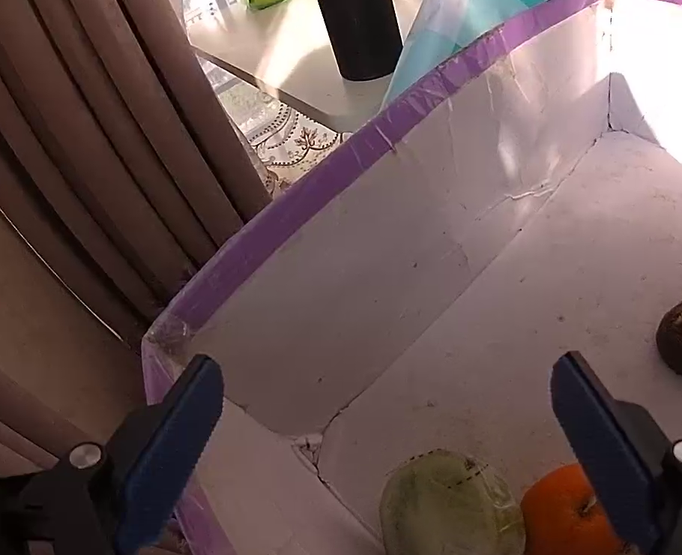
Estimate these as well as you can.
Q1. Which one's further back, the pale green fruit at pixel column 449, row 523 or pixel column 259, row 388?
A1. pixel column 259, row 388

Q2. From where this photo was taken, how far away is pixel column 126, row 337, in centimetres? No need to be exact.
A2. 76

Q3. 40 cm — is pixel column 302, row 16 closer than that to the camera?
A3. no

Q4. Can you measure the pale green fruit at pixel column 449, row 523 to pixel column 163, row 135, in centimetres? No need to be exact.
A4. 62

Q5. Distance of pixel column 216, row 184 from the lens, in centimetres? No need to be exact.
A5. 71

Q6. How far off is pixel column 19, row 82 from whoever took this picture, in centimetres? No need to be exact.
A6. 45

